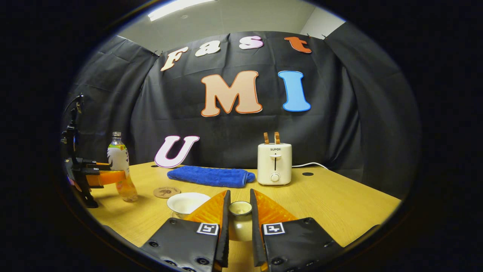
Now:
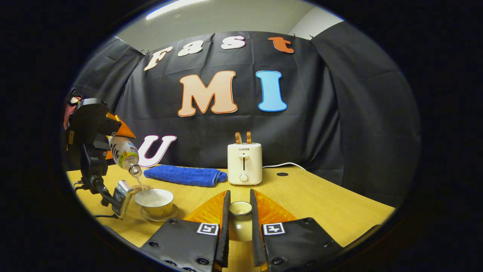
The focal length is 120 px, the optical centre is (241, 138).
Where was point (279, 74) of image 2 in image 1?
[301, 74]
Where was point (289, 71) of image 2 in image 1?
[310, 72]
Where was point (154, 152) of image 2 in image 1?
[176, 153]
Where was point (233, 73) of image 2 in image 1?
[255, 73]
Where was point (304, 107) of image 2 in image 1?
[326, 107]
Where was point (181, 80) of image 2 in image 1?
[202, 80]
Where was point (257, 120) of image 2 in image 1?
[282, 120]
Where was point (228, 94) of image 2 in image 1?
[252, 94]
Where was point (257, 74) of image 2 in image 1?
[279, 74]
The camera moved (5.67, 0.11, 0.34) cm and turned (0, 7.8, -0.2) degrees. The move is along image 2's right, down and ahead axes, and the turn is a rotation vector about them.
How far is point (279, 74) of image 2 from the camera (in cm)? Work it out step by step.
Match in image 1: (301, 74)
Lens distortion: too large to triangulate
Depth ≈ 68.2 cm
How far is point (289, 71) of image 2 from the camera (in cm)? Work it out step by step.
Match in image 1: (310, 72)
Lens distortion: too large to triangulate
Depth ≈ 67.6 cm
